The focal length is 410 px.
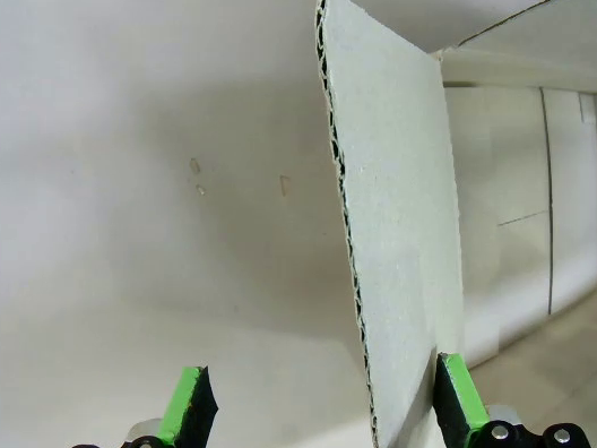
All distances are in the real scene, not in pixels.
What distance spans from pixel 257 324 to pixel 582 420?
24.3 centimetres

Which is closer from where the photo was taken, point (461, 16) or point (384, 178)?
point (384, 178)

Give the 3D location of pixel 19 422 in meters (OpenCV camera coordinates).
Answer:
(-0.186, 0.129, 0.204)

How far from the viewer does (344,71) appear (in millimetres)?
89

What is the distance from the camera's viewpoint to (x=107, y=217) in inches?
8.68

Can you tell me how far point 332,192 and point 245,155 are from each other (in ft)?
0.209

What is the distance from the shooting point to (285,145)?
256mm

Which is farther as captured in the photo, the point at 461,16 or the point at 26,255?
the point at 461,16

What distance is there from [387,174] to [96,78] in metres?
0.189

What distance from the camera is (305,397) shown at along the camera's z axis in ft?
0.918

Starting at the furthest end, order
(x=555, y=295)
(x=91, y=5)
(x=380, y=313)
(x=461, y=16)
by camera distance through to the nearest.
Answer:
(x=555, y=295) > (x=461, y=16) > (x=91, y=5) > (x=380, y=313)

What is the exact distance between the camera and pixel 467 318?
326mm

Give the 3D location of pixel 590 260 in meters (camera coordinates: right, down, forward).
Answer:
(0.353, 0.039, 0.406)

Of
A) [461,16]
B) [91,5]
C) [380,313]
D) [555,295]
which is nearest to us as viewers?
[380,313]

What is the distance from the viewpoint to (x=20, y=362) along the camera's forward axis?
0.204 m

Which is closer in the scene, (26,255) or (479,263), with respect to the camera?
(26,255)

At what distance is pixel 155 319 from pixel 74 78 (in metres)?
0.154

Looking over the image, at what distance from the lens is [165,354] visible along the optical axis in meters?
0.240

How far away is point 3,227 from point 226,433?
0.659 feet

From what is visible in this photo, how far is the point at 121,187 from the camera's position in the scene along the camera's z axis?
0.728ft

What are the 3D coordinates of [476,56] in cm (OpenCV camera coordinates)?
(10.0, -9.6, 20.4)

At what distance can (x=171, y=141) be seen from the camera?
0.755ft

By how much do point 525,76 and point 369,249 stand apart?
10.49 inches
